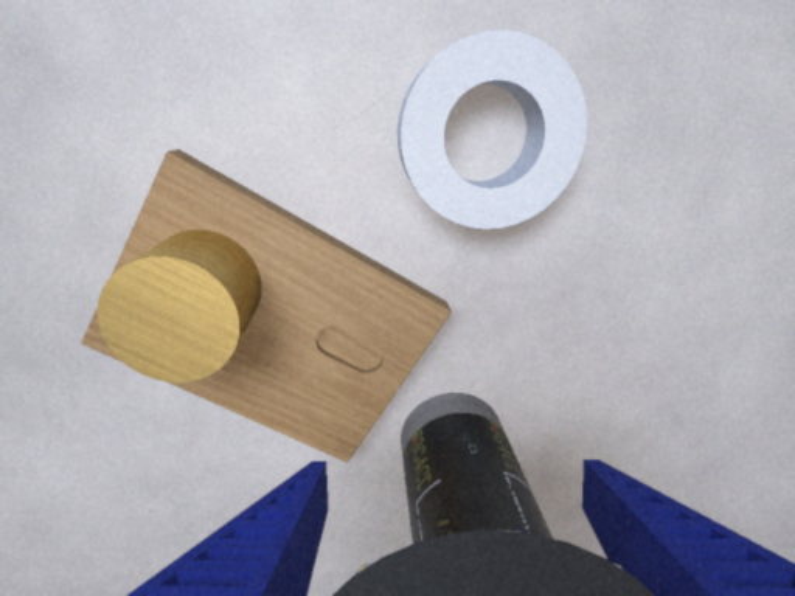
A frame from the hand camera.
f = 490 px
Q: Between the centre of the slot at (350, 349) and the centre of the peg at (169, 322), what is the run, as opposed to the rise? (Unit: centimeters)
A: 5.6 centimeters
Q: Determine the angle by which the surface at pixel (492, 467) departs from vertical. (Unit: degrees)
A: 0 degrees
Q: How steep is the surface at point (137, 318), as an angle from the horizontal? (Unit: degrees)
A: 0 degrees
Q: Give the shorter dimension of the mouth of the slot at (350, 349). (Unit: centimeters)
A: 1.3 centimeters
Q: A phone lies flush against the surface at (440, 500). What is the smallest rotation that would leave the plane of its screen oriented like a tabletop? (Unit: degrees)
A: 90 degrees
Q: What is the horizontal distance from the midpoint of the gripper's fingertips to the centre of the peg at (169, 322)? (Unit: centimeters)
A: 8.9 centimeters
